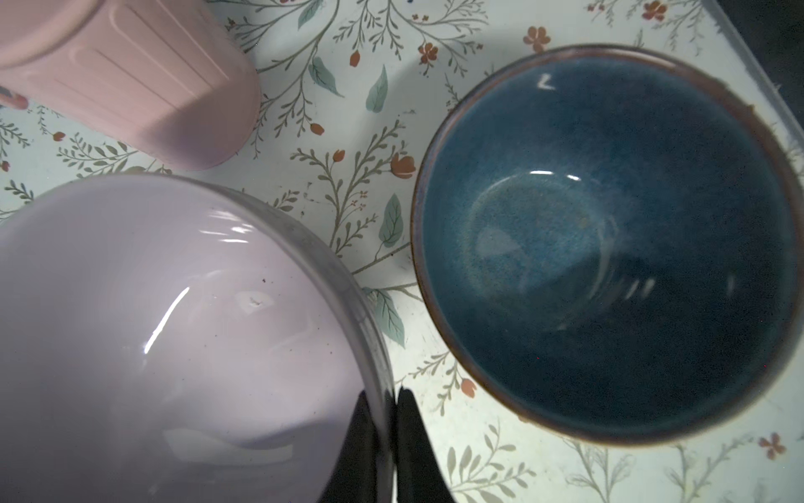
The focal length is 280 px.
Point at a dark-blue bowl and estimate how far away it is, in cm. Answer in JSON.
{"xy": [607, 226], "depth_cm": 16.1}
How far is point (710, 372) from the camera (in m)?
0.107
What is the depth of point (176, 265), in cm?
11.9
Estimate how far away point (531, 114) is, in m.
0.137
